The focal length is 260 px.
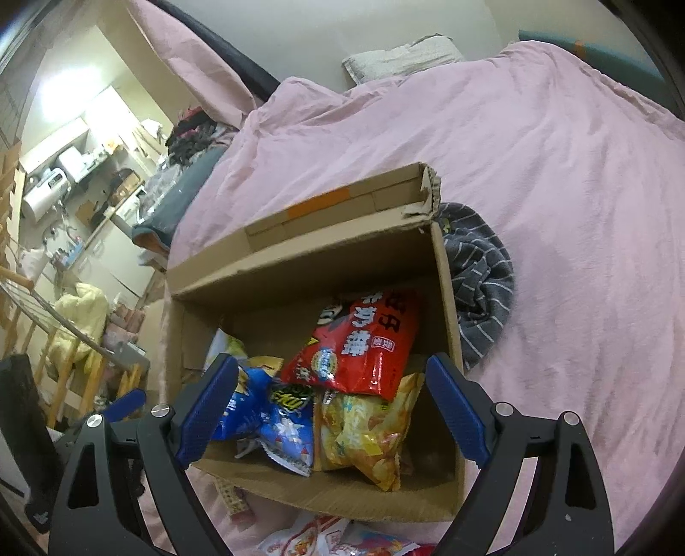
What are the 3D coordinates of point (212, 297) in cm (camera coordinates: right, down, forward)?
(-12.8, 1.4, 26.2)

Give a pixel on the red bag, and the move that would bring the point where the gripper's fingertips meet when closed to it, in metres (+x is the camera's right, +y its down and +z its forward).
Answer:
[364, 342], offset (0.022, 0.005, 0.058)

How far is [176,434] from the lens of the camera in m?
0.061

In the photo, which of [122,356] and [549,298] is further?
[122,356]

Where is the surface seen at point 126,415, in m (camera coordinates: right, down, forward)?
(-0.194, 0.123, 0.167)

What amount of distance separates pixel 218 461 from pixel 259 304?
7.06 inches

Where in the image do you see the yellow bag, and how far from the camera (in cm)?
[368,428], 15.4 cm

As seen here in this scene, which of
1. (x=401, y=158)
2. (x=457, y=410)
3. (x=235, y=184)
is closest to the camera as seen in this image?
(x=457, y=410)

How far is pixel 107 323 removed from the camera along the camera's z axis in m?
1.535

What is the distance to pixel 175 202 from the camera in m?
0.501

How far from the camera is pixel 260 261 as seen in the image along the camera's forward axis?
0.207 meters

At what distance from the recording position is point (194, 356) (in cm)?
26.9

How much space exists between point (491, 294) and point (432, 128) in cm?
42.6

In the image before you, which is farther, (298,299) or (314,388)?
(298,299)

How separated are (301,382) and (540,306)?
240 mm

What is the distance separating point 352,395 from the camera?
0.173 meters

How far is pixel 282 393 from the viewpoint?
0.222 meters

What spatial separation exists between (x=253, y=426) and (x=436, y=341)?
17.3 cm

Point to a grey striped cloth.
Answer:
(480, 274)

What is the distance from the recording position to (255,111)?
691 mm
